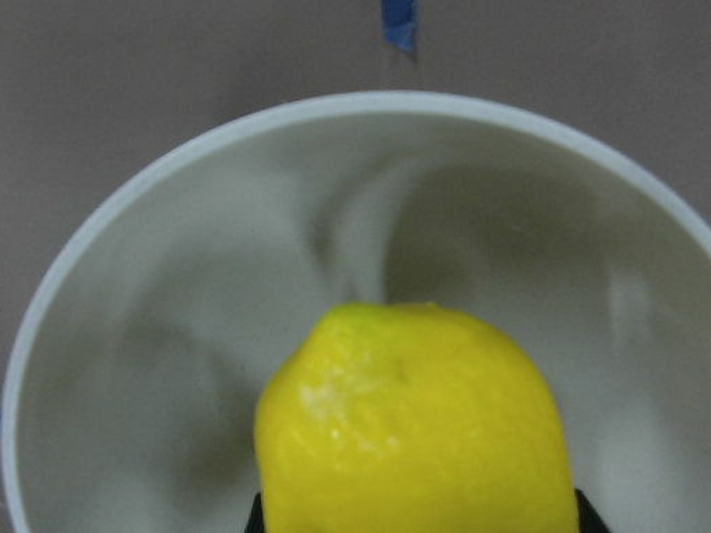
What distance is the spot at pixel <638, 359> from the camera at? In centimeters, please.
16.1 centimeters
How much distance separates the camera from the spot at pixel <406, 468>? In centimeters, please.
11.4 centimeters
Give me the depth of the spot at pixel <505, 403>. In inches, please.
4.8 inches
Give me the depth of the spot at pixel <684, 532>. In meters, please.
0.143 meters
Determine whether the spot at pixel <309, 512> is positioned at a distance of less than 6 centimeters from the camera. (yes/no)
no
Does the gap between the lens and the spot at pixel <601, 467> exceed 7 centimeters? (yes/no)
yes
